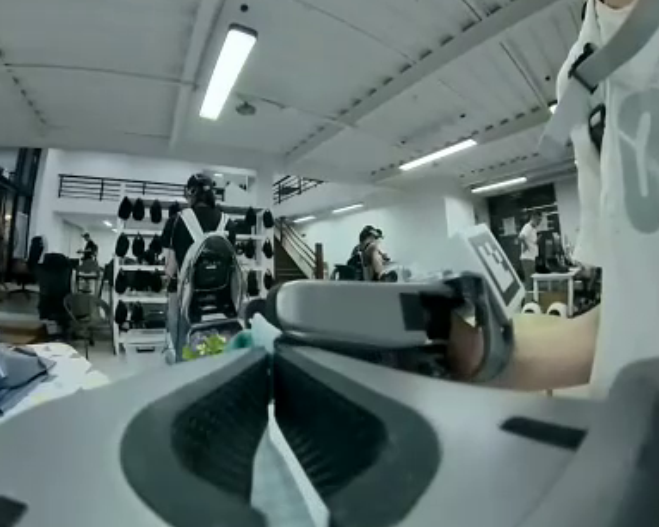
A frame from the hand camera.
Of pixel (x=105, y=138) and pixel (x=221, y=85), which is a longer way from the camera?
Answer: Pixel (x=105, y=138) is further away.
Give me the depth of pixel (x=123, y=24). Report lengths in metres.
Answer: Its depth is about 1.01 m.
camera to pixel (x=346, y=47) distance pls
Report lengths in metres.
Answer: Around 1.80 m.
